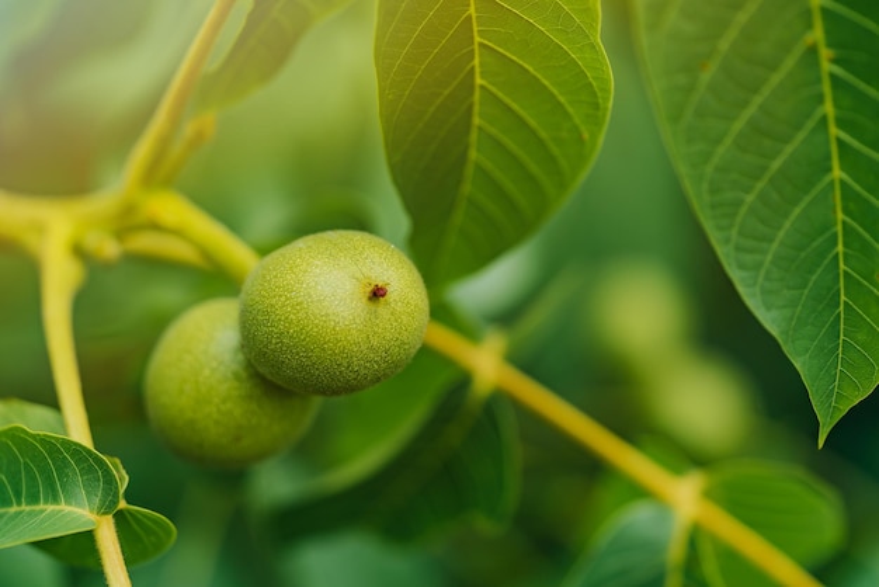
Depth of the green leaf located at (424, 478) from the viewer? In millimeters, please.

502

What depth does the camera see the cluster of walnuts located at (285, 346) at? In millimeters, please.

360

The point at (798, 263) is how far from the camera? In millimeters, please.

373

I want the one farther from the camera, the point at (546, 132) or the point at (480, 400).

point at (480, 400)

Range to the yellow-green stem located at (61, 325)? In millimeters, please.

396

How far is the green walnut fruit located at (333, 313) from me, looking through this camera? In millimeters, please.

356

